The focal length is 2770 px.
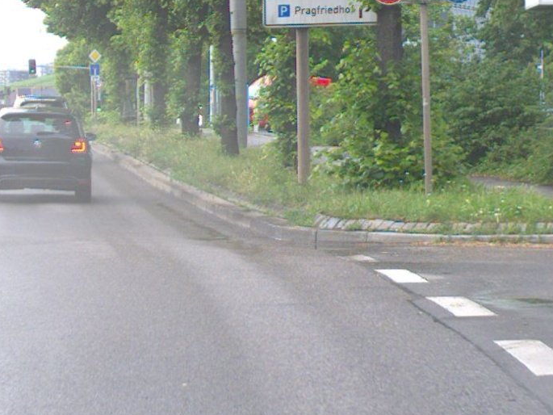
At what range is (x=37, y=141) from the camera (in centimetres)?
4074

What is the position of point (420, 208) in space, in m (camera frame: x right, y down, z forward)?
(1.41, 0.01, 27.22)

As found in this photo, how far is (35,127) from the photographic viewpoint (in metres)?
40.9

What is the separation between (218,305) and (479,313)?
1.80 metres

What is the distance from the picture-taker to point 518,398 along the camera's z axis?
13.0m

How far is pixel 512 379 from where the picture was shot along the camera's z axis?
1367cm

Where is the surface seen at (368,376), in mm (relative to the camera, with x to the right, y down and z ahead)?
(458, 840, 13885)

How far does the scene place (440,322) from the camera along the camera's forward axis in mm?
16685

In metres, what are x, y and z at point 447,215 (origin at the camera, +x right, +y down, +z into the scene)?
(1.65, 0.08, 26.76)

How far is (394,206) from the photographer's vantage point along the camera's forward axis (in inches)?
1098

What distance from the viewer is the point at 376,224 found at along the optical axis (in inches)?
1080

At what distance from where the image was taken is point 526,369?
1399cm

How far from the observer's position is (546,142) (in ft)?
158
